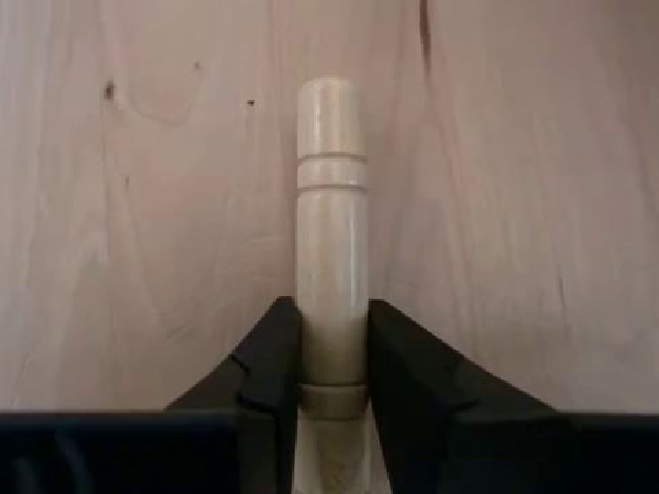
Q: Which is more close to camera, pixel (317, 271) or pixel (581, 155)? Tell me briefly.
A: The closer one is pixel (317, 271).
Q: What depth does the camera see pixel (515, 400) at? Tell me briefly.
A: It's 6.4cm away.
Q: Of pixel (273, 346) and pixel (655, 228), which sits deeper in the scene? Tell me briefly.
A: Pixel (655, 228) is farther.
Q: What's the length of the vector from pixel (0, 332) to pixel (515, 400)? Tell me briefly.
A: Somewhere around 11.2cm.
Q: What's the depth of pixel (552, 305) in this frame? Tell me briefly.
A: I'd say 11.3cm.
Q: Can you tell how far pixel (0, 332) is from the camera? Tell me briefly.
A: That's 10.1cm.
